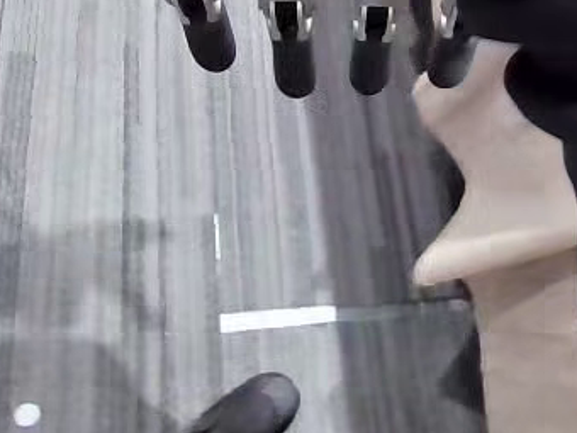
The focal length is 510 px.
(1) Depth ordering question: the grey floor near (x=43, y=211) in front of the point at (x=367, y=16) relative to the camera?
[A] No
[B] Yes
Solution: A
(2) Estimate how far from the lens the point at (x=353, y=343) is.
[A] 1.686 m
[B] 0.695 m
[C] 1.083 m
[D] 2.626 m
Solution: B
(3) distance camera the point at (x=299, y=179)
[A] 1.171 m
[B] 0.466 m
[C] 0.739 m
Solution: C
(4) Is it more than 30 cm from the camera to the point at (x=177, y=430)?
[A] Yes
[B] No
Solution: A
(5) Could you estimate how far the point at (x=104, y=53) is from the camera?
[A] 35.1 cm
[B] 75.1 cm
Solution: B
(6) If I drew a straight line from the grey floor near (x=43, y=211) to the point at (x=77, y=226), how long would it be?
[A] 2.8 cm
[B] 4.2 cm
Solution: B
